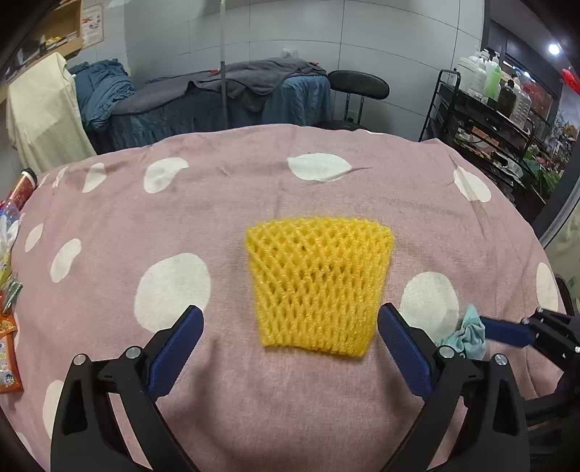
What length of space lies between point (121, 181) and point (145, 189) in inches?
3.05

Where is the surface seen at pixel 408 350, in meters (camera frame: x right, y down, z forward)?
(0.049, 0.044, 0.075)

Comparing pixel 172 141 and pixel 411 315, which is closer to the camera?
pixel 411 315

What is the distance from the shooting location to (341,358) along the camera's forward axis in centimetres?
11.7

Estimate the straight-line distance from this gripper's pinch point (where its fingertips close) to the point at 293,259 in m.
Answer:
0.03

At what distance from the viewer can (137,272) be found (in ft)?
0.52

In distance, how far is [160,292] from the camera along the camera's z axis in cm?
14.7

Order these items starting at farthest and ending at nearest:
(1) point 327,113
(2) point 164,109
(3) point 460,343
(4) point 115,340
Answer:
(1) point 327,113
(2) point 164,109
(4) point 115,340
(3) point 460,343

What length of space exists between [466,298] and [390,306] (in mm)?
106

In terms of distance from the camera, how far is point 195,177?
0.760 feet

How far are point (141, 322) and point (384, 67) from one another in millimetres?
1334

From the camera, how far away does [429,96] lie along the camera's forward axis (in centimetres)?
80.6

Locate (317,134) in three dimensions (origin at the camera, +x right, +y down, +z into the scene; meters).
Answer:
(0.036, -0.153, 0.283)

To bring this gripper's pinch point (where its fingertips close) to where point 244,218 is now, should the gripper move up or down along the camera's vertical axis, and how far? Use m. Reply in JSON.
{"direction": "up", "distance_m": 0.056}

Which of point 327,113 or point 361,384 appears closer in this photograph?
point 361,384

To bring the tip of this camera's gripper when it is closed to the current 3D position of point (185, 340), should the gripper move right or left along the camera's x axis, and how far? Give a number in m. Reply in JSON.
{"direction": "left", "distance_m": 0.049}

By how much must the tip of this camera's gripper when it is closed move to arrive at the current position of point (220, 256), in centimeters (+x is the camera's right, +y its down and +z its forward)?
(-5.4, -2.5, 3.5)

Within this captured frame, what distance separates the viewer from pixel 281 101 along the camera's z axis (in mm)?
650

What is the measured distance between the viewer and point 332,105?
3.453 ft

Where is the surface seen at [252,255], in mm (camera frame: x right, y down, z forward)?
(-24, 7, 137)

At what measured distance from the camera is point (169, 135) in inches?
33.04

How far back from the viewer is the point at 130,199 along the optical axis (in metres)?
0.23

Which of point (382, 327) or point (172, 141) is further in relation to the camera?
point (172, 141)

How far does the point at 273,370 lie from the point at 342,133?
301 millimetres

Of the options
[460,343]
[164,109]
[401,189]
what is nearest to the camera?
[460,343]

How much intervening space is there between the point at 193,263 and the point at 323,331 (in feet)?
0.37

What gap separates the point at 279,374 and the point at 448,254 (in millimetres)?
163
